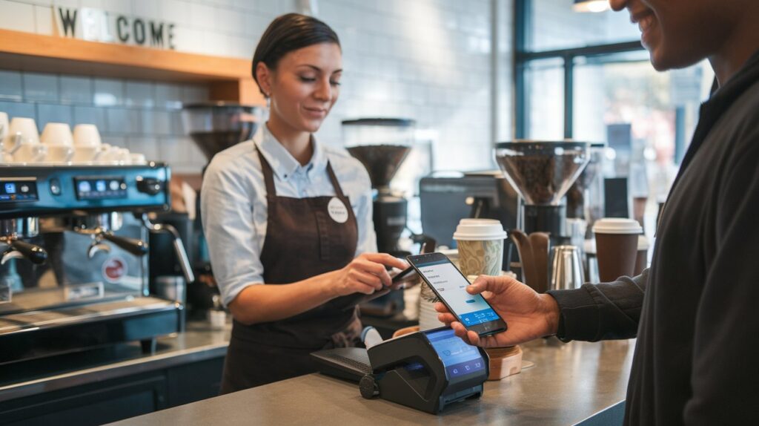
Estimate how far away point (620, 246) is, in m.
2.043
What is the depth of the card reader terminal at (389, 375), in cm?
140.4
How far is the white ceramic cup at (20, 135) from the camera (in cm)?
223.6
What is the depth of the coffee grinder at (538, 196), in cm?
227.1
